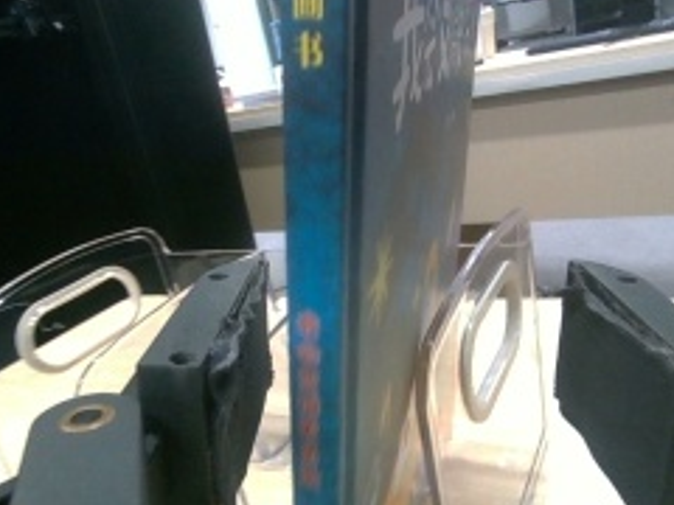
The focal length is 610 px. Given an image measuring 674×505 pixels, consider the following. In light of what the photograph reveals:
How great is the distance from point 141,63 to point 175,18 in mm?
146

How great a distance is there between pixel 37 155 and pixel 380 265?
5.278ft

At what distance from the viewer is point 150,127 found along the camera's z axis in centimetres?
164.1

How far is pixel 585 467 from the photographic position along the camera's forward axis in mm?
313

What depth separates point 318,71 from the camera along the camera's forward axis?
6.7cm

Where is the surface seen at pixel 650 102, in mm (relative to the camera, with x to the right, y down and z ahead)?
(722, -347, 1382)

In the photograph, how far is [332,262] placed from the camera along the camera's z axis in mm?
69

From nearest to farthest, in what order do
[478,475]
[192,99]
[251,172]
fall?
[478,475] < [192,99] < [251,172]

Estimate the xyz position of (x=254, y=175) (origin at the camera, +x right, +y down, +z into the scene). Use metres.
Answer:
(-0.262, -0.245, 1.959)

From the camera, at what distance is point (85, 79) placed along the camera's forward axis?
159.1 centimetres

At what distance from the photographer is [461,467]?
1.079ft

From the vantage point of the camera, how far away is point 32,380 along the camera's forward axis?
1.039 ft

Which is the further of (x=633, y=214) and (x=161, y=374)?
(x=633, y=214)

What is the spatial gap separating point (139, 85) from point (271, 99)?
0.444 m

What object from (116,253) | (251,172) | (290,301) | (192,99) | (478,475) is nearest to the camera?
(290,301)

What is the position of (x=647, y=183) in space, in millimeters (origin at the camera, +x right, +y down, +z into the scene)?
(753, -167, 1452)

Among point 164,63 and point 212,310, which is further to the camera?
point 164,63

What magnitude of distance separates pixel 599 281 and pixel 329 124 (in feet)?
0.169

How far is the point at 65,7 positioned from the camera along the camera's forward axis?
1513mm

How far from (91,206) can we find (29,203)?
16.5 centimetres

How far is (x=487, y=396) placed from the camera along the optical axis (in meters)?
0.226

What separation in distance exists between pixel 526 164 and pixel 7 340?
57.71 inches

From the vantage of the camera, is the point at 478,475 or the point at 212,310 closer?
the point at 212,310
